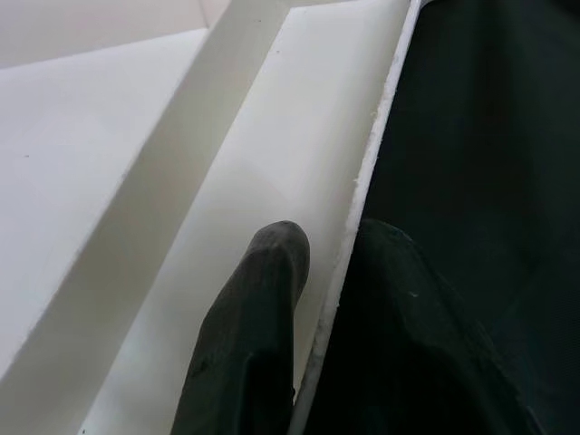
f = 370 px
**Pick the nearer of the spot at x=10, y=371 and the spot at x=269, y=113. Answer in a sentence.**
The spot at x=10, y=371 is in front.

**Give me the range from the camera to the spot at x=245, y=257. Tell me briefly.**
Somewhere near 77 millimetres.

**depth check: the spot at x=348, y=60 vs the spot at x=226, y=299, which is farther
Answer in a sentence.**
The spot at x=348, y=60 is the farther one.

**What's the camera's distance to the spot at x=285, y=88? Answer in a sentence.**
The spot at x=285, y=88 sits about 182 millimetres away.

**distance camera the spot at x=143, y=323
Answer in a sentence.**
The camera is 130 millimetres from the spot at x=143, y=323.

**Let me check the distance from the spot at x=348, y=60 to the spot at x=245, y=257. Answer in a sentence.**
They're about 140 millimetres apart.

